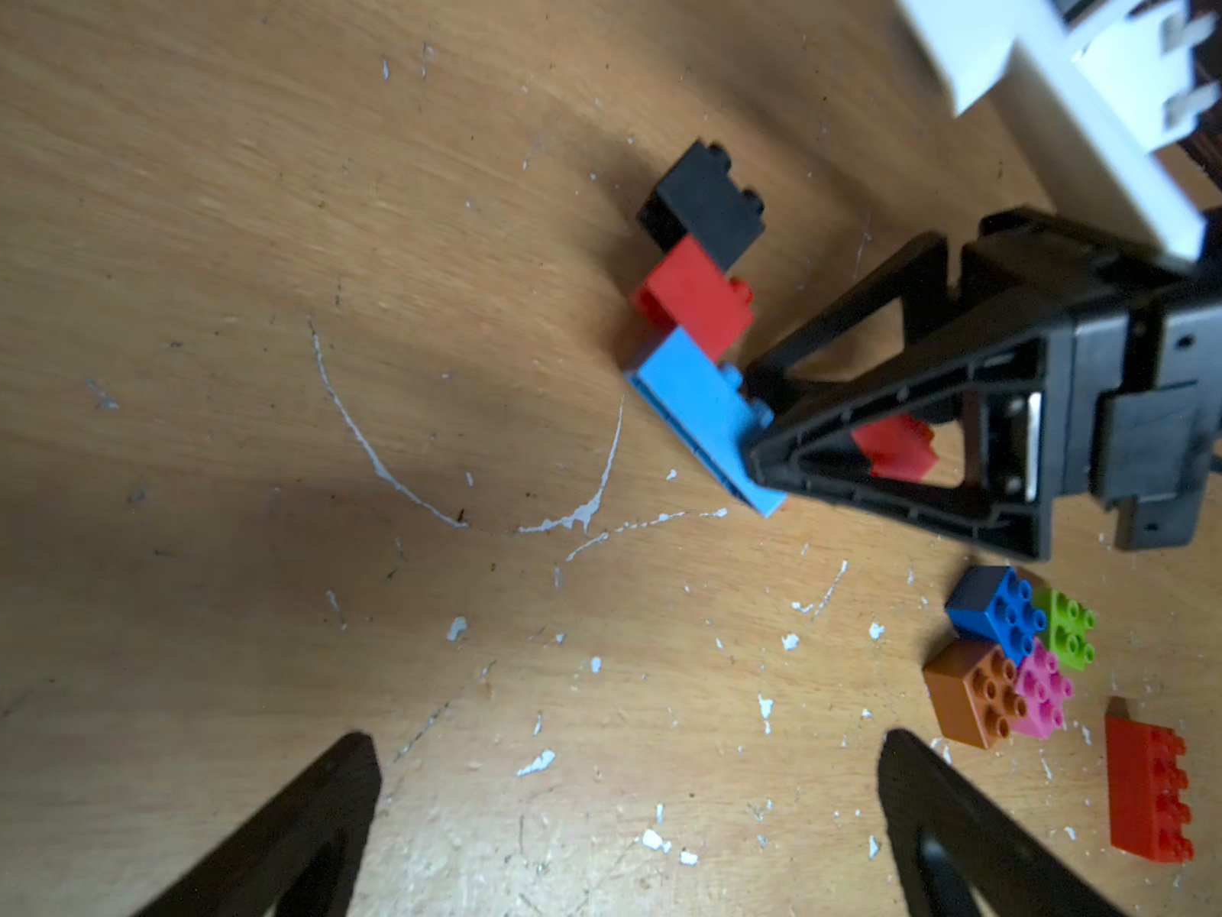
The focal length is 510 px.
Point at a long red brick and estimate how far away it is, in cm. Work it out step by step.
Position in the image: (1147, 793)
Opposite edges: (1109, 791), (1187, 787)
Span in pixels = sqrt((1187 - 1109)^2 + (791 - 787)^2) = 78 px
Actual span: about 4.2 cm
Distance from the camera = focal length * actual span / span in pixels = 510 * 4.2 / 78 = 27.5 cm
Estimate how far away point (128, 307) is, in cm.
12.9
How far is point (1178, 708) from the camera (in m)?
0.34
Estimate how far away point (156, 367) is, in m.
0.13
